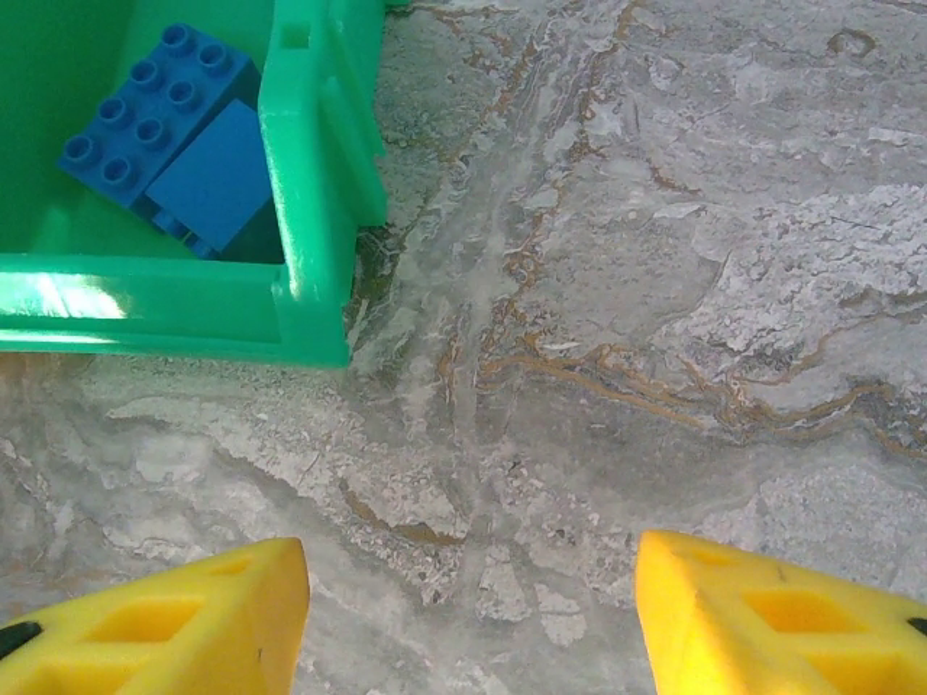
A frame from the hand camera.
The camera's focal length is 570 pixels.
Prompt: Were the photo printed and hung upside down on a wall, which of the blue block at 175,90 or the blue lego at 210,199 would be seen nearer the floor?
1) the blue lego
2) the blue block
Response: 2)

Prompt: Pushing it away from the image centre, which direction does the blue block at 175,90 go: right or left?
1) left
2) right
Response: 1)

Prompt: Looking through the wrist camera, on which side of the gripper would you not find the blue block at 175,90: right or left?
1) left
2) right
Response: 2)

